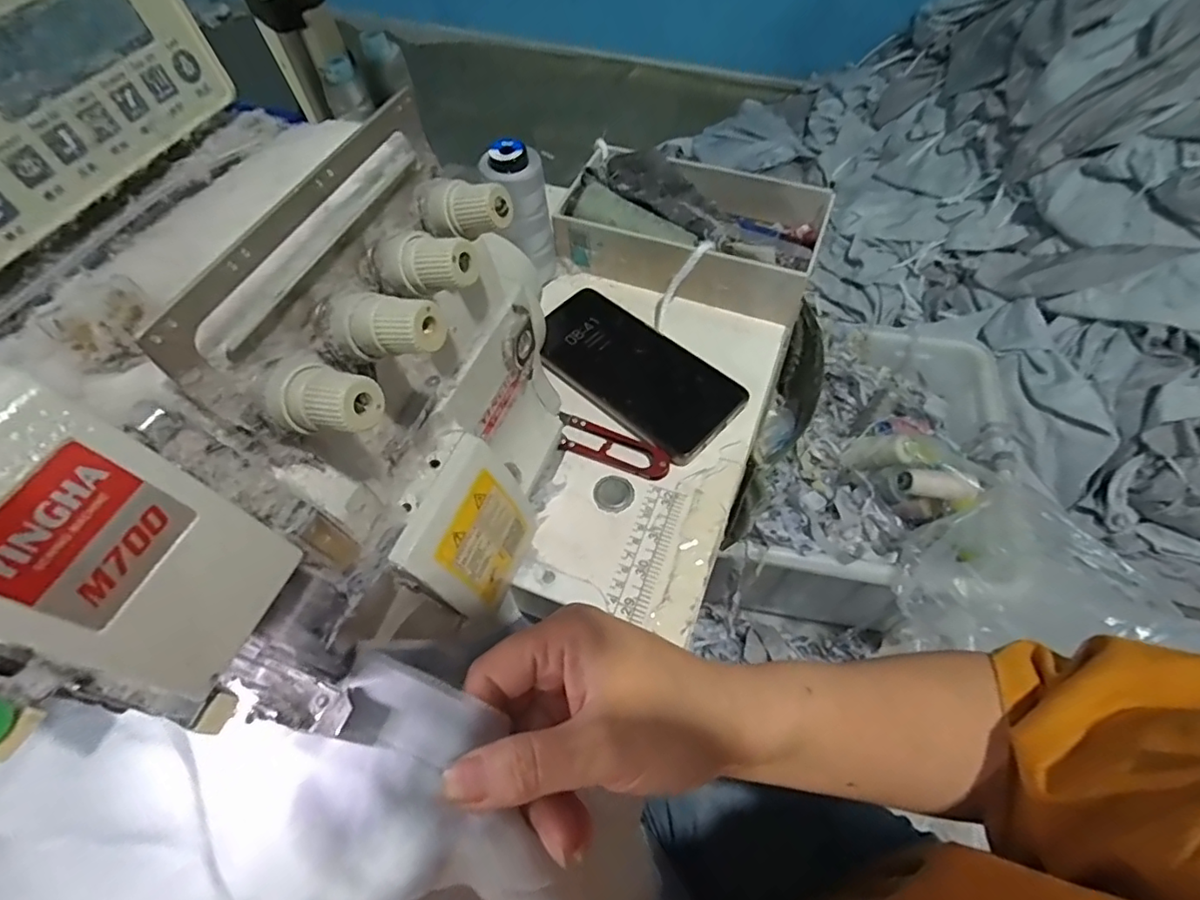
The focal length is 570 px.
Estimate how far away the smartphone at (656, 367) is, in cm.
41.8
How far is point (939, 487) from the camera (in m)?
0.820
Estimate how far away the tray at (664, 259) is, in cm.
47.4
